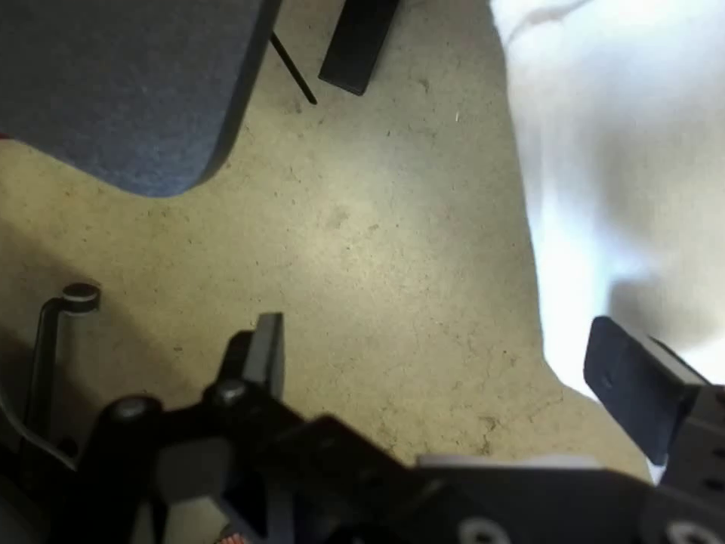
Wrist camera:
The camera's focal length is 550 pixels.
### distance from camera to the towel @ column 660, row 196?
0.147 m

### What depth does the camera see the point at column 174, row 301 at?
1.114 m

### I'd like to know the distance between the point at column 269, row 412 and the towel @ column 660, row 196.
0.112 m

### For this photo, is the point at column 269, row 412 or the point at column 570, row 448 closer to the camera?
The point at column 269, row 412

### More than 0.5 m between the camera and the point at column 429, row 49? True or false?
True

